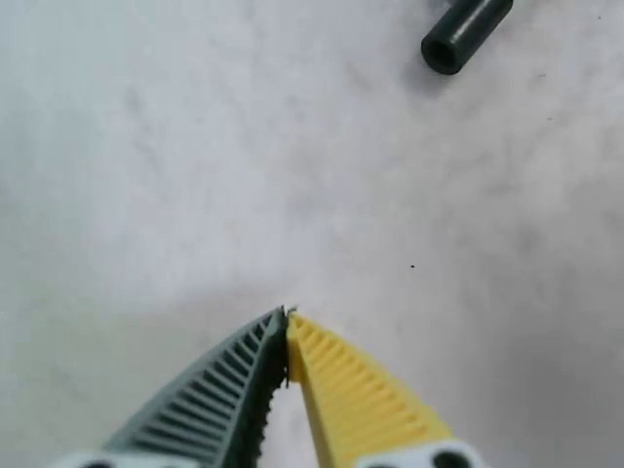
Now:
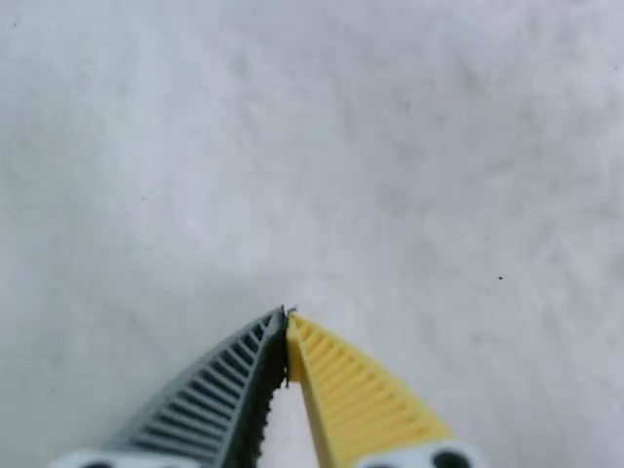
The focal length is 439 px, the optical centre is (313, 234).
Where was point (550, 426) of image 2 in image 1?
[483, 401]
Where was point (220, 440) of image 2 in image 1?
on the gripper
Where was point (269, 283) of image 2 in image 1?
[192, 310]
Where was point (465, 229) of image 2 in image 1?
[374, 225]
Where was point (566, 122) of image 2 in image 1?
[454, 108]
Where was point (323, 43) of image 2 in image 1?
[214, 70]
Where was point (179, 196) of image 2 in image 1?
[92, 240]
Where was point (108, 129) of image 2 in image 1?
[13, 186]
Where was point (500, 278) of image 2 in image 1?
[414, 266]
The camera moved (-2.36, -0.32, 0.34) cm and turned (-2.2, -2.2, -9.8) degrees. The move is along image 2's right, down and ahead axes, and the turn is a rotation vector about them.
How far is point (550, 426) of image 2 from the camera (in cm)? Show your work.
In image 1: (483, 401)
Lens distortion: small
Corrected for the turn = (483, 401) rotated by (2.2, 2.2, 9.8) degrees = (470, 412)
Disparity in x = 470 - 550 = -80 px
Pixels from centre = 470 - 313 = 157 px
Depth = (focal length · move right - pixels from centre · move ahead) / disparity = (439 · (-2.36) - 157 · 0.34) / (-80) = (-1036.04 - 53.38) / (-80) = -1089.42 / (-80) = 13.6 cm
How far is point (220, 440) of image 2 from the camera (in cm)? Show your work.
In image 1: it moves with the camera, so can't triangulate
Estimated depth ≈ 8.3 cm
